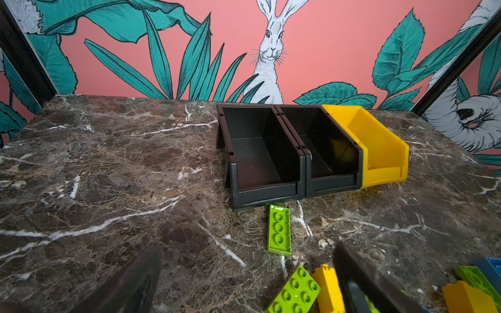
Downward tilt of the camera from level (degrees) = 45 deg
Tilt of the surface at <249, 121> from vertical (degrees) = 1 deg
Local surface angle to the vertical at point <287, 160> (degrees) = 1 deg
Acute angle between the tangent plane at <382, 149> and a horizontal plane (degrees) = 89 deg
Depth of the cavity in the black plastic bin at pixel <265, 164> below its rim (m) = 0.078m
